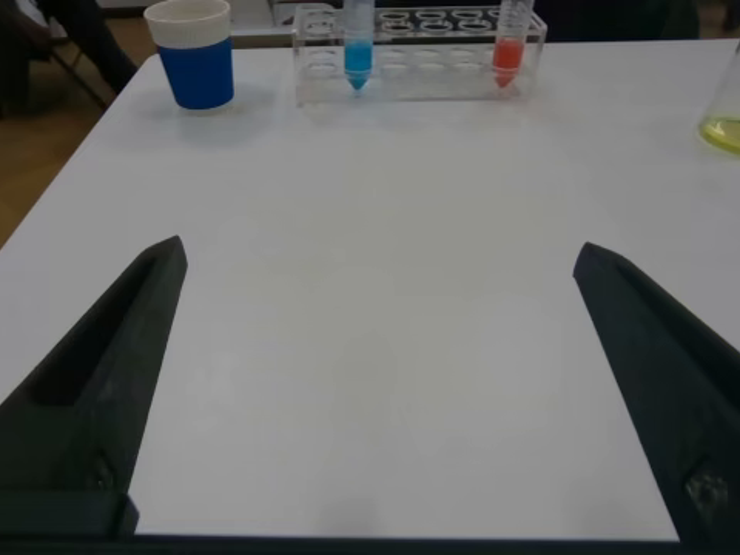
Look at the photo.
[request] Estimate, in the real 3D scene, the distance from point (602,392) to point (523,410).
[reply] 4.5cm
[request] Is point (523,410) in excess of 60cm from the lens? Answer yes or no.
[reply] No
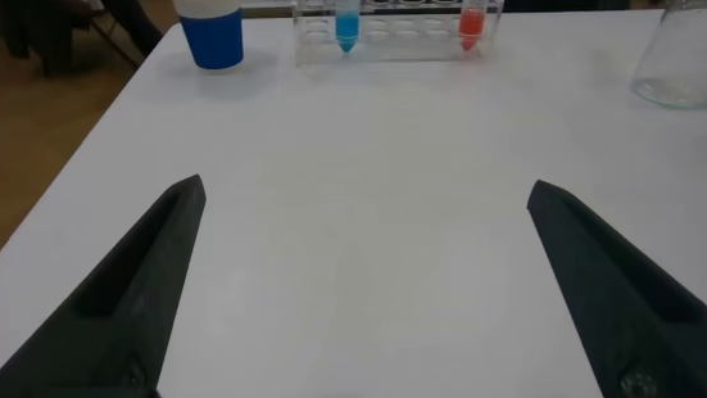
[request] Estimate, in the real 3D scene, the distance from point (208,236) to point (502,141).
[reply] 27.3cm
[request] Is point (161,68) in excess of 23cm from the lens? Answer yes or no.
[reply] Yes
